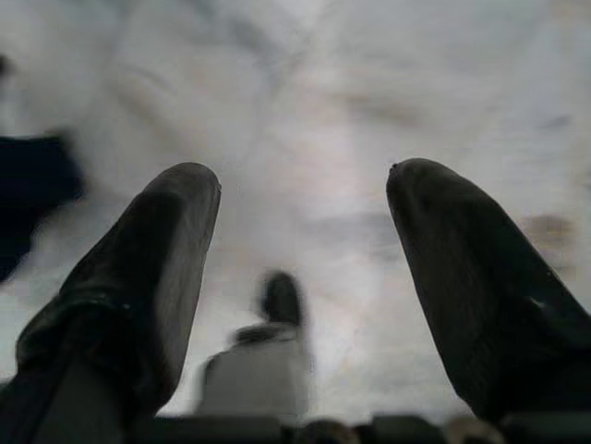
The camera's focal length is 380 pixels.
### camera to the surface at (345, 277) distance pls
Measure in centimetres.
61.8 centimetres from the camera.

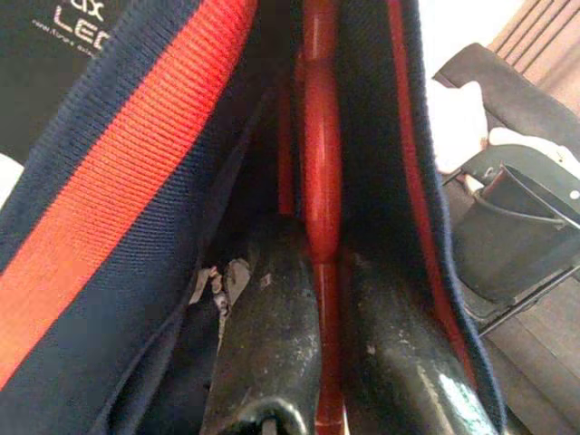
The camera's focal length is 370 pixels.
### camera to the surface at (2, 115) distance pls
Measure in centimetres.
70.2 centimetres from the camera.

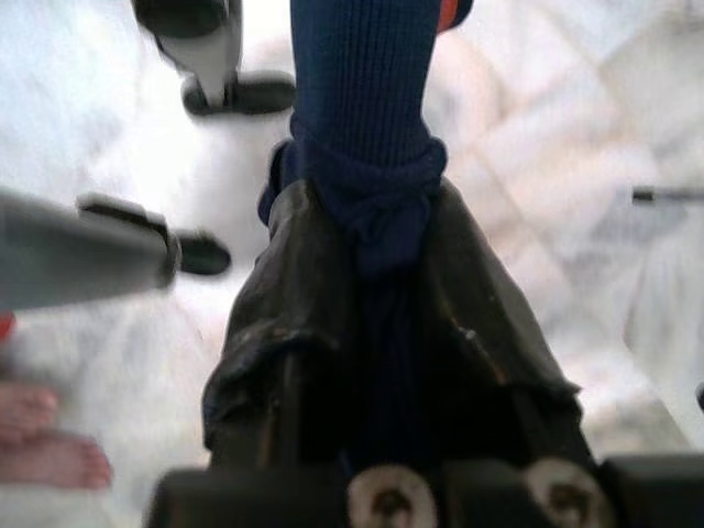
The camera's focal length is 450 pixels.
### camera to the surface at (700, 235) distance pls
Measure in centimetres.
82.4 centimetres from the camera.

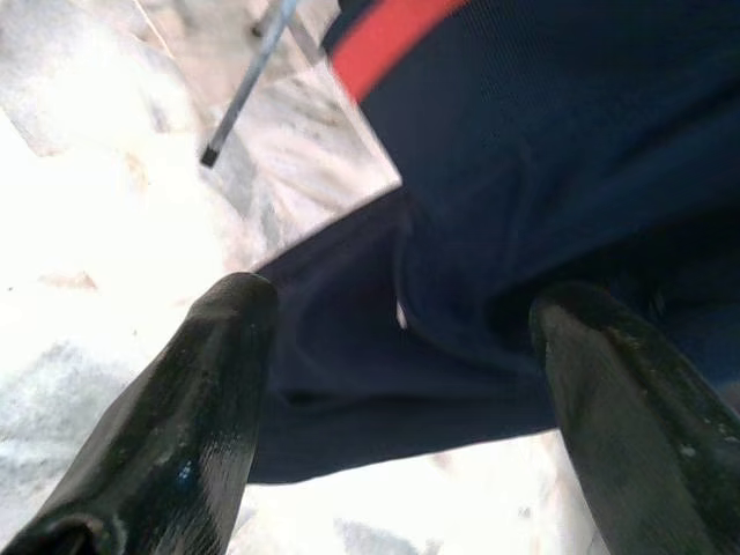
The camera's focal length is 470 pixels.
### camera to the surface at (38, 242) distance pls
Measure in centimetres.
60.6 centimetres from the camera.

